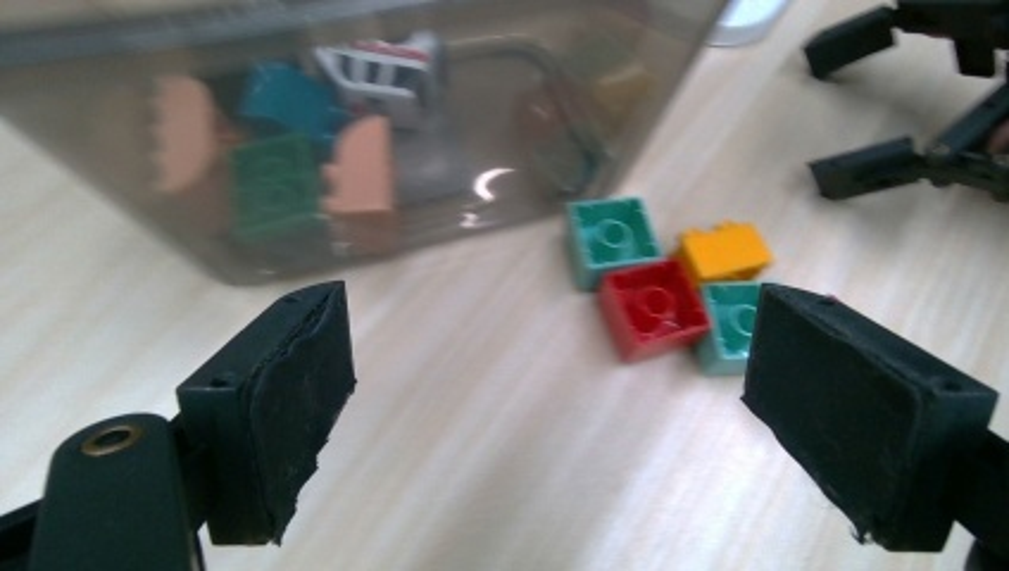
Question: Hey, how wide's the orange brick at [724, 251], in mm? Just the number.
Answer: 35

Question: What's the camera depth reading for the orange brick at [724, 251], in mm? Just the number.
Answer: 201

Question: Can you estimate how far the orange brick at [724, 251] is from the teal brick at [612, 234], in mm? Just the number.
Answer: 45

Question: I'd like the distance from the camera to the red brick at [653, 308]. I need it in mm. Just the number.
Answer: 207

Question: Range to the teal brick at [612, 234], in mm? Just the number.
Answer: 219

